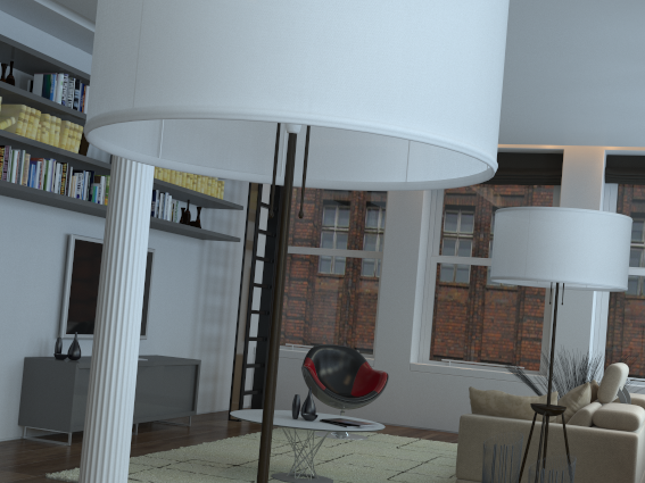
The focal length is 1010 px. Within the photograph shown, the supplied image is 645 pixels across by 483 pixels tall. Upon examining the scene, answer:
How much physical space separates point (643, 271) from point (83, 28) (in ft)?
20.0

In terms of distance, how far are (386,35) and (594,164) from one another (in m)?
9.21

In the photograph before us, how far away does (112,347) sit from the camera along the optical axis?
3822 mm

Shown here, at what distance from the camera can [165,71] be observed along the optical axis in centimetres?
144

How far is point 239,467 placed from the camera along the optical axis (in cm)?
679

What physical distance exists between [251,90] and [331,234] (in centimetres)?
1011

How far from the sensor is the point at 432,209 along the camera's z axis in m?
11.1

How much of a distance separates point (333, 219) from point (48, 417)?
5004mm

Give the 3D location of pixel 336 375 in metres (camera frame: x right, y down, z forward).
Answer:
(0.13, 1.26, 9.47)

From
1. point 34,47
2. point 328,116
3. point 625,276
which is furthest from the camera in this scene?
point 34,47

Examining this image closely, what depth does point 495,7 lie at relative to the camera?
62.5 inches

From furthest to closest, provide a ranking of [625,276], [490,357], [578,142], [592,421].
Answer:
[490,357] → [578,142] → [592,421] → [625,276]

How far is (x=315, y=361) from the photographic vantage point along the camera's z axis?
30.7ft

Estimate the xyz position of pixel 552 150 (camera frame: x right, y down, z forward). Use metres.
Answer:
(2.37, -0.94, 10.48)

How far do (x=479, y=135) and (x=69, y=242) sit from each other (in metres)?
6.59

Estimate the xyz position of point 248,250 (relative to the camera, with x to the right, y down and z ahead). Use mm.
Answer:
(-726, 91, 9879)

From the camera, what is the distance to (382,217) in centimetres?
1132

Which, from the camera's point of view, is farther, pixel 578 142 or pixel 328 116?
pixel 578 142

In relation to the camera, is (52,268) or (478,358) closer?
(52,268)

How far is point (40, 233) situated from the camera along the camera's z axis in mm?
7476

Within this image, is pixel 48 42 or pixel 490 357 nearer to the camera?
pixel 48 42

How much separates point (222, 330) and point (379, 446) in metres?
2.54

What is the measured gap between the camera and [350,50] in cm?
141
